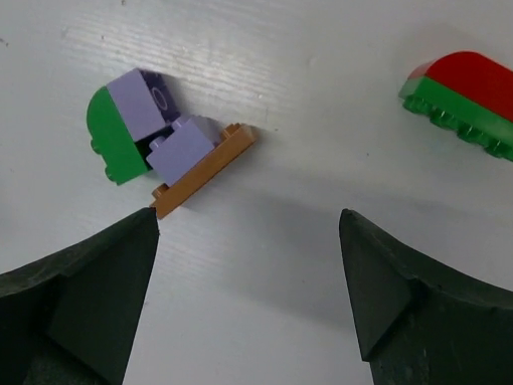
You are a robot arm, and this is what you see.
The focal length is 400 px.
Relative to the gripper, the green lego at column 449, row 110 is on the right.
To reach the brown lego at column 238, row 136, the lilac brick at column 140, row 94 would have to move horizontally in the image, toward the right.
